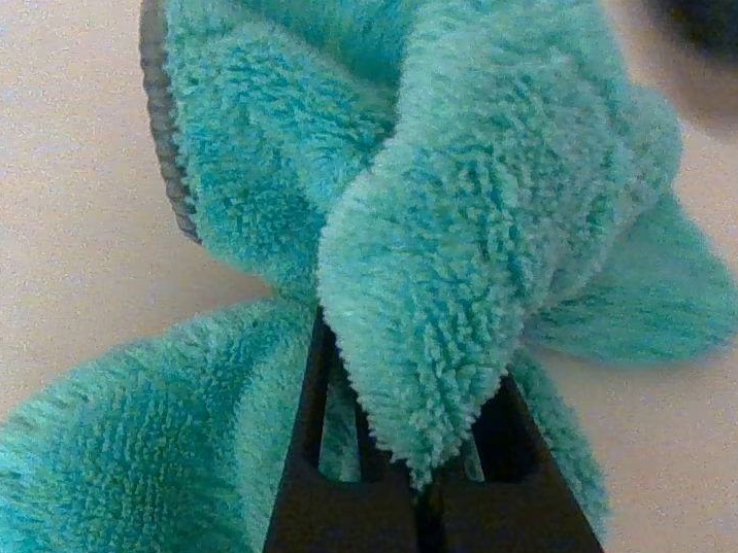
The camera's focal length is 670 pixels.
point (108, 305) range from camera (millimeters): 165
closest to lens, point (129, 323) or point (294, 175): point (294, 175)
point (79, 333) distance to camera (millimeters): 160
